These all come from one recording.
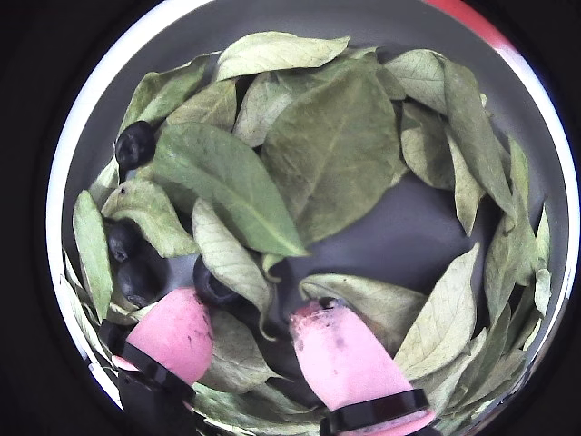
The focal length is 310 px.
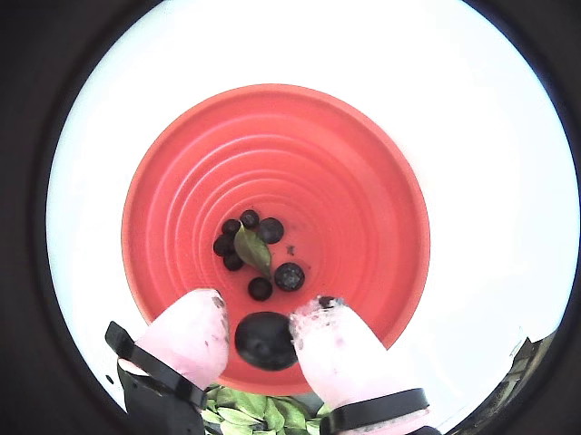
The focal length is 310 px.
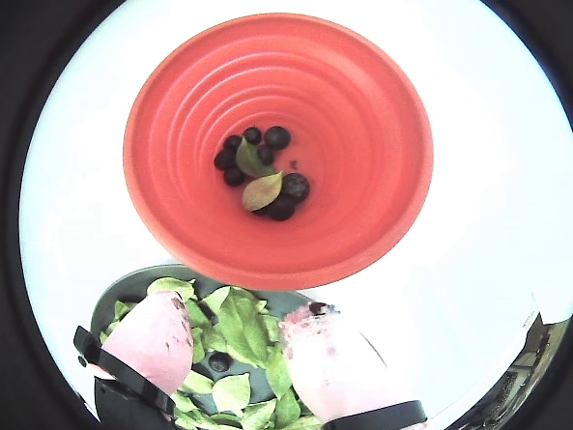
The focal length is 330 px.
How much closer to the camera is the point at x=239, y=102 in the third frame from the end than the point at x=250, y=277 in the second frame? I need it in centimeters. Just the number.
10.2
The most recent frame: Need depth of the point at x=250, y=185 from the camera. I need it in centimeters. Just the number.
20.6
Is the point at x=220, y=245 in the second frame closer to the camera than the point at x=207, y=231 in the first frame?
No.
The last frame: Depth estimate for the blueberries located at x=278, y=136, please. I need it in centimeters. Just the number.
22.2
